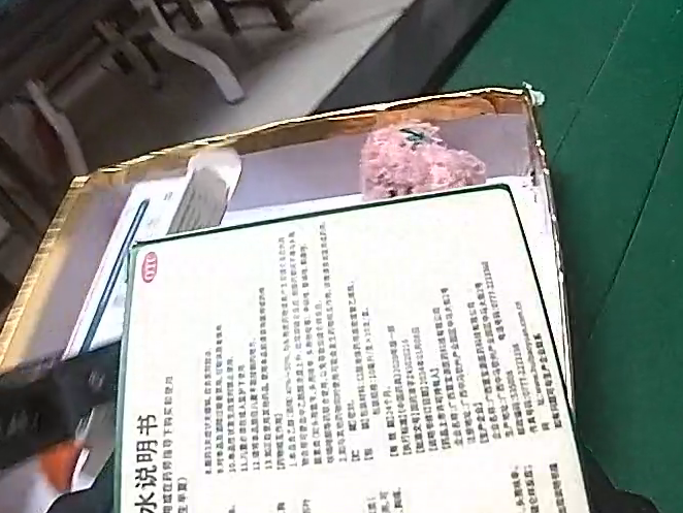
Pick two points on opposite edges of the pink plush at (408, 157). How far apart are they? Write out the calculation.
Actual span ≈ 4.3 cm
Endpoints: (360, 164), (464, 151)
Span in pixels = √((464 - 360)² + (164 - 151)²) = 105 px
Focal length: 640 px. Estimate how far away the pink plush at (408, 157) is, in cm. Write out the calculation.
Distance from the camera = focal length × actual span / span in pixels = 640 × 4.3 / 105 = 26.2 cm
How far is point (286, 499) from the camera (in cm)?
8.3
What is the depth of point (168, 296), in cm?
10.3
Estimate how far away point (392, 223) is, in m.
0.104
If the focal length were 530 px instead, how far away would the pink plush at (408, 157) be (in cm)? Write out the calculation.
Distance from the camera = focal length × actual span / span in pixels = 530 × 4.3 / 105 = 21.7 cm
